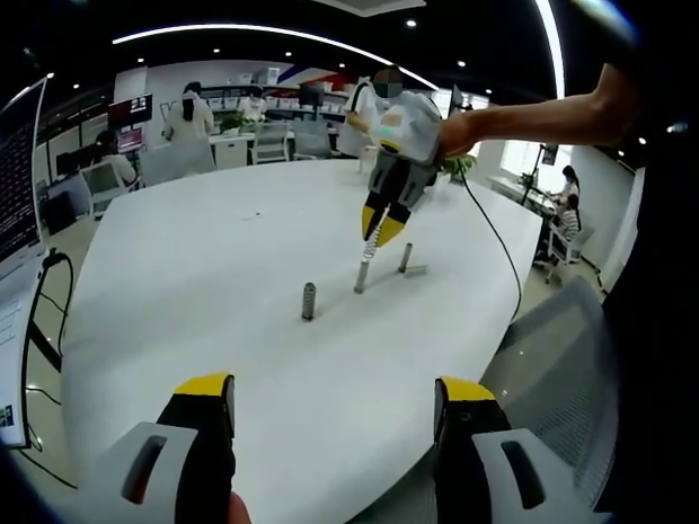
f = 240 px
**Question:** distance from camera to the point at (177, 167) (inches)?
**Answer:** The depth is 38 inches.

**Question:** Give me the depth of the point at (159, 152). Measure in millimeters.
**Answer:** About 832 millimeters from the camera.

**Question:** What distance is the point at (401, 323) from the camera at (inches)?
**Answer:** Estimated at 13 inches.

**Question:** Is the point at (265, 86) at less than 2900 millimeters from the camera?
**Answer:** No

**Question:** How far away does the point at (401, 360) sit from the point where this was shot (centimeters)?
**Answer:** The camera is 28 centimeters from the point at (401, 360).

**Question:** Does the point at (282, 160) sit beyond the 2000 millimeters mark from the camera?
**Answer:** Yes

